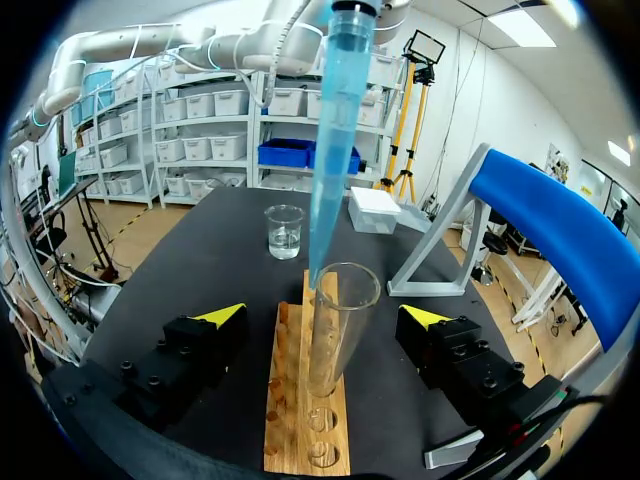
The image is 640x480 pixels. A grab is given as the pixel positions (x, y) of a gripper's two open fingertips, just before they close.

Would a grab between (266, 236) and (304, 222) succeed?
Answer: Yes

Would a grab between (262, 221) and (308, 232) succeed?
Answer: Yes

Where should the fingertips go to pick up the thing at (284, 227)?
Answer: [[259, 227], [309, 228]]

